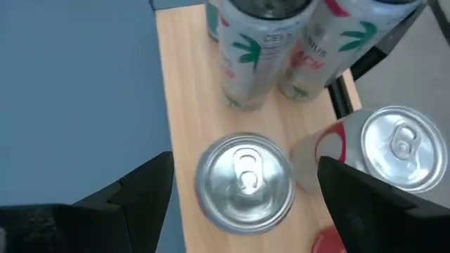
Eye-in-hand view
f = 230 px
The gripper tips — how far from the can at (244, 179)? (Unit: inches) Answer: ~0.9 in
